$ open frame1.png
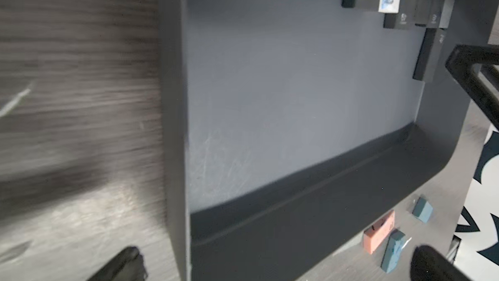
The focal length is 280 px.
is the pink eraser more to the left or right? Right.
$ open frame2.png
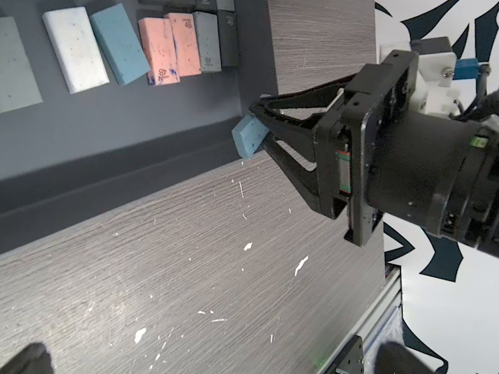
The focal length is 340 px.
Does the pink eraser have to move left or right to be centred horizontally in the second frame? Right.
